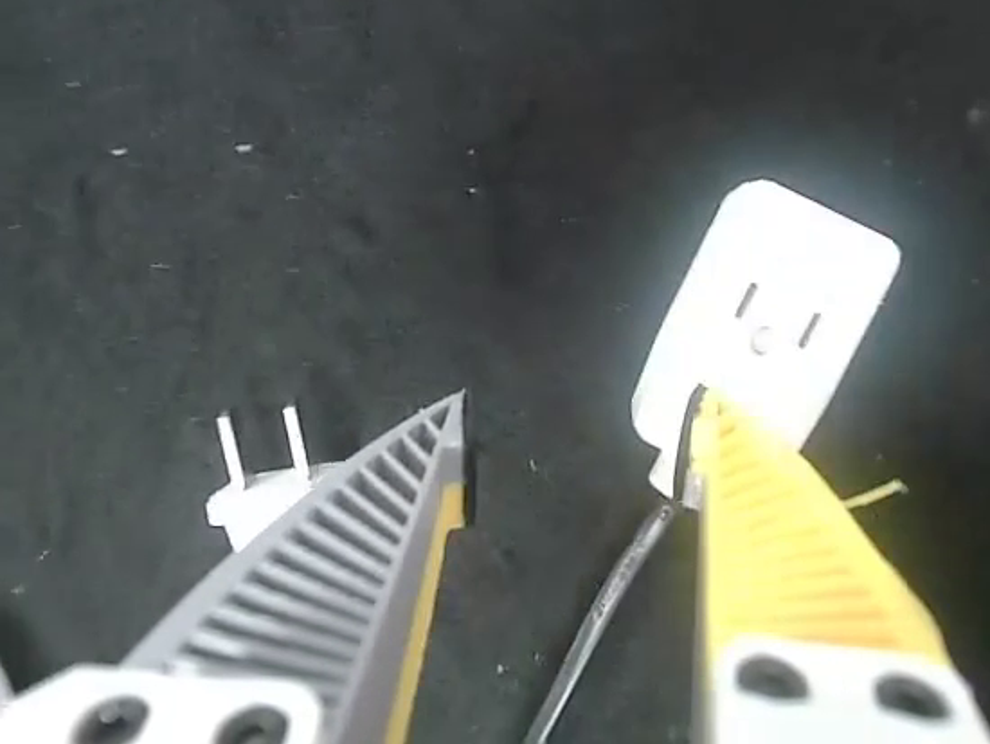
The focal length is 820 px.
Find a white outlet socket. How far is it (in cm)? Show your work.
Position in the image: (774, 307)
Endpoints: (667, 312), (833, 395)
Size in the image = √((833 − 667)² + (395 − 312)²) = 186 px
Actual size ≈ 3.6 cm
Depth = focal length × actual size / size in the image = 820 × 3.6 / 186 = 15.9 cm
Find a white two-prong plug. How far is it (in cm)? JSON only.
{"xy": [254, 480], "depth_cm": 16.7}
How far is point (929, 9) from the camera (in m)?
0.160
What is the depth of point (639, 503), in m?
0.164
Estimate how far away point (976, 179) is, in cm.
15.9
